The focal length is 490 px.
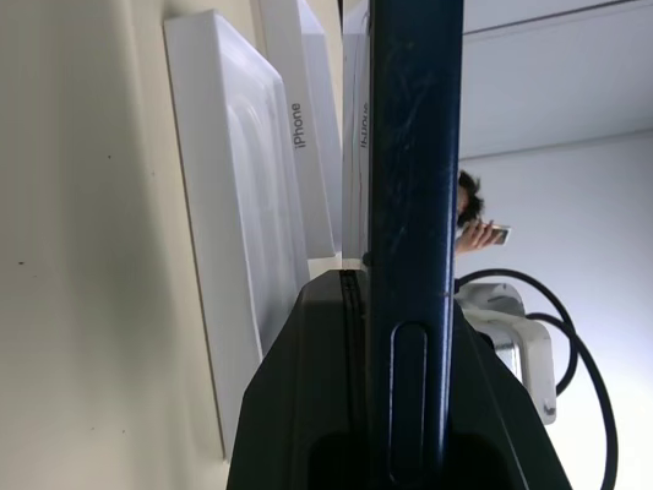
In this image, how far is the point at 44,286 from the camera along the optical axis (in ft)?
0.374

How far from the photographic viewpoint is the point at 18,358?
104 mm

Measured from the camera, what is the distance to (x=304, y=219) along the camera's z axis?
34.1cm

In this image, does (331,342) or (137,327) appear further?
(137,327)

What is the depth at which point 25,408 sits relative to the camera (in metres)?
0.104

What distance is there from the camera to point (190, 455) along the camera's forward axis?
168 mm

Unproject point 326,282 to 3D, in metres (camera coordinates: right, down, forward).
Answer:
(0.000, 0.007, 0.087)

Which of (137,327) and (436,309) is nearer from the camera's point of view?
(436,309)

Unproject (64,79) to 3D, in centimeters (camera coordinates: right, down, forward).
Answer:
(-7.1, -4.5, 12.9)

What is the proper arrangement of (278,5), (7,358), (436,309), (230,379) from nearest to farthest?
(436,309), (7,358), (230,379), (278,5)

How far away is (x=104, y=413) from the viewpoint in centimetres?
12.8

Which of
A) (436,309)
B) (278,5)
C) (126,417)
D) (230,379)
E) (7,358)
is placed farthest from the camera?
(278,5)

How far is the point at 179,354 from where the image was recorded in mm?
169

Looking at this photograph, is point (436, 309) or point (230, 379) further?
point (230, 379)

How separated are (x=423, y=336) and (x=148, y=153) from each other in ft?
0.450

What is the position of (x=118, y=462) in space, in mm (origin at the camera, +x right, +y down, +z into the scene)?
(-57, 60, 131)

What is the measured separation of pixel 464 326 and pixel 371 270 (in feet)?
0.077

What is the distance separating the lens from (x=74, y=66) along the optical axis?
134mm

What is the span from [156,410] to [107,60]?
0.365 feet

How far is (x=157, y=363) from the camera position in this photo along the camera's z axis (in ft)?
0.511

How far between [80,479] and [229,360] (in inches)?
3.33

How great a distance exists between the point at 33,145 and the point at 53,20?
3.8cm

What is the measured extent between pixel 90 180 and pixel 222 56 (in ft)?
0.308
